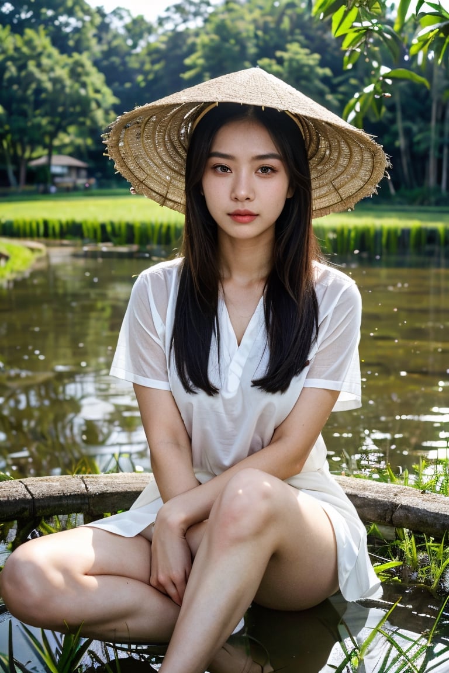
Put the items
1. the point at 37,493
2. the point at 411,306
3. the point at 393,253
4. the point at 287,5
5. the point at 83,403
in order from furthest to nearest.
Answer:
the point at 287,5, the point at 393,253, the point at 411,306, the point at 83,403, the point at 37,493

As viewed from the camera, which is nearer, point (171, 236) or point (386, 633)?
point (386, 633)

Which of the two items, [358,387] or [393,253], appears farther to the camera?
[393,253]

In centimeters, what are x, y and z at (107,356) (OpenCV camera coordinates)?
(-92, 16, 605)

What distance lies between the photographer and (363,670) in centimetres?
157

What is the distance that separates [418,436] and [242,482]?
8.78 feet

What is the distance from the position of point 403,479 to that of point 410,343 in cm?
402

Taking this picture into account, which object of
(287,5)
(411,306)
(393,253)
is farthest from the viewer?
(287,5)

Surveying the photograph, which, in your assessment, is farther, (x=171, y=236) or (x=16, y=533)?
(x=171, y=236)

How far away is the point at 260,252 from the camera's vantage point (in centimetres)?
197

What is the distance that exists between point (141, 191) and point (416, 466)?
4.81 feet

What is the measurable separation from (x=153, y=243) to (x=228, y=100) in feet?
46.7

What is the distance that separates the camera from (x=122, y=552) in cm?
173

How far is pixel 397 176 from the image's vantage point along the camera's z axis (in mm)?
35688

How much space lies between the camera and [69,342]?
21.9ft

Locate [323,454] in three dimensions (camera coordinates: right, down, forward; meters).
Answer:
(0.25, 0.30, 1.98)

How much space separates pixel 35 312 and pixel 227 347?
6.59 meters

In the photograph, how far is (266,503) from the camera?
1.51 meters

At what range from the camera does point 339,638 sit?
1.72 meters

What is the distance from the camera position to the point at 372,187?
6.84ft

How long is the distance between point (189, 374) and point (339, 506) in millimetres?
482

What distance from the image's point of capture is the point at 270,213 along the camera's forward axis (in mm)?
1827

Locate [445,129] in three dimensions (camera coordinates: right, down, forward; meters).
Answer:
(9.02, -8.44, 31.42)
